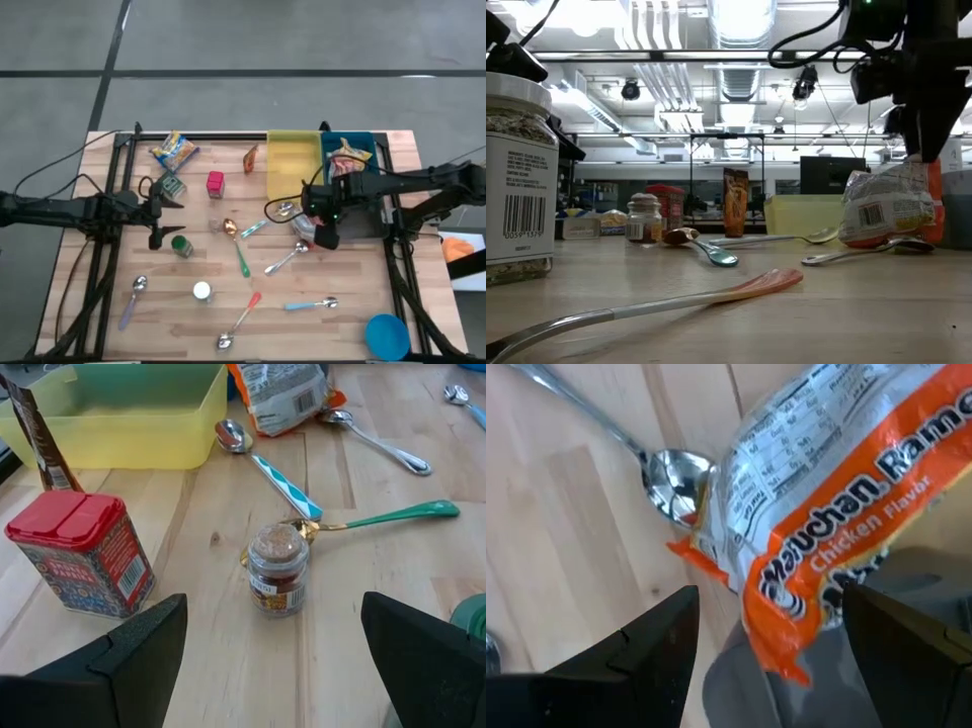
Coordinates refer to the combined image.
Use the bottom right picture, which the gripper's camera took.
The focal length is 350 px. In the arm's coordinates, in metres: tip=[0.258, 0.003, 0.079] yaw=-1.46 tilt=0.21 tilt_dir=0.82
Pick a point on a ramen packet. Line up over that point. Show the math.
Ramen packet: at (864, 494)
Going straight down, the gripper lands at: (779, 597)
Offset right in the picture ≈ 0.024 m
Offset up in the picture ≈ 0.035 m
Picture right, in the arm's axes = (cos(yaw), sin(yaw)) = (cos(-1.46), sin(-1.46)) = (0.111, -0.994)
Picture up, in the arm's axes = (-sin(yaw), cos(yaw)) = (0.994, 0.111)
Move = offset right · picture right + offset up · picture up = 0.024 · (0.111, -0.994) + 0.035 · (0.994, 0.111) = (0.037, -0.020) m
New position = tip + move = (0.258, 0.003) + (0.037, -0.020) = (0.295, -0.017) m
Distance to move = √(0.037² + (-0.020)²) = 0.042 m
Lined up to begin with (within 0.02 m)? 0.042 ≥ 0.02, so no
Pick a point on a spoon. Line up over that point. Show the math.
Spoon: at (668, 478)
Going straight down, the gripper lands at: (779, 597)
Offset right in the picture ≈ -0.065 m
Offset up in the picture ≈ 0.038 m
Picture right, in the arm's axes = (cos(yaw), sin(yaw)) = (cos(-1.46), sin(-1.46)) = (0.111, -0.994)
Picture up, in the arm's axes = (-sin(yaw), cos(yaw)) = (0.994, 0.111)
Move = offset right · picture right + offset up · picture up = -0.065 · (0.111, -0.994) + 0.038 · (0.994, 0.111) = (0.031, 0.069) m
New position = tip + move = (0.258, 0.003) + (0.031, 0.069) = (0.289, 0.072) m
Distance to move = √(0.031² + 0.069²) = 0.076 m
Lined up to begin with (within 0.02 m)? 0.076 ≥ 0.02, so no
